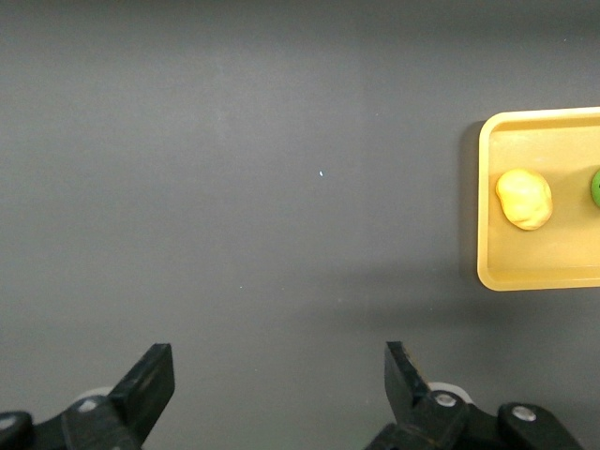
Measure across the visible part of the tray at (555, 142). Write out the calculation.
True size ~ 25.9 cm
Edges: (538, 111), (538, 288)
Size in the image = 288 - 111 = 177 px
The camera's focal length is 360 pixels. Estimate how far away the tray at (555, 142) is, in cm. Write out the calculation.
Depth = focal length * true size / size in the image = 360 * 25.9 / 177 = 52.7 cm
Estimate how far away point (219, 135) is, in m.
0.557
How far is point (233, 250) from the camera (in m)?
0.582
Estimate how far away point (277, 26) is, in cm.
53.3
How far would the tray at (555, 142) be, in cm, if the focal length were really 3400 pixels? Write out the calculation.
Depth = focal length * true size / size in the image = 3400 * 25.9 / 177 = 497.5 cm
